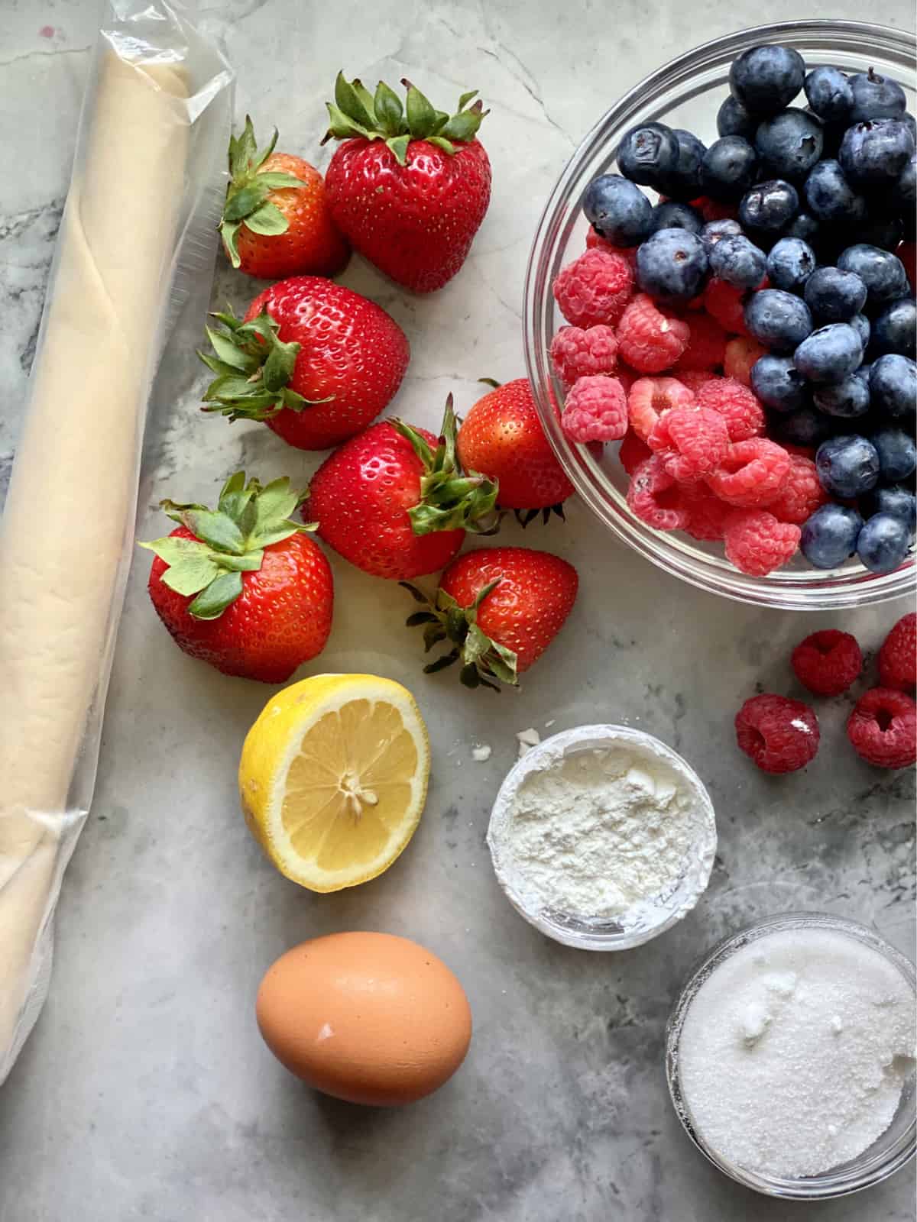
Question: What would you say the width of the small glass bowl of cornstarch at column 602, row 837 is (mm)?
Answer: 63mm

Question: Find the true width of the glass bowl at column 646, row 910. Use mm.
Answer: 62mm

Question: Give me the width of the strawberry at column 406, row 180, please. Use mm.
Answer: 43mm

